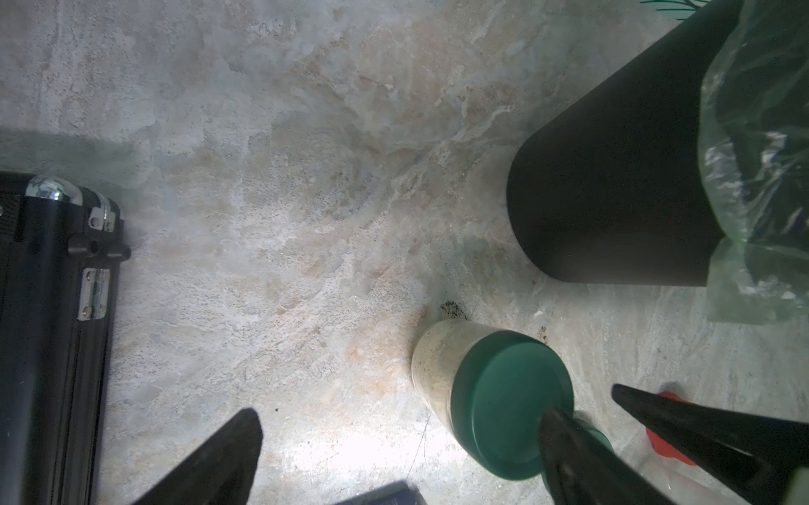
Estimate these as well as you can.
<question>To center the black case at (63,249) on the gripper's axis, what sideways and vertical motion is required?</question>
<answer>left by 20.0 centimeters, up by 1.6 centimeters</answer>
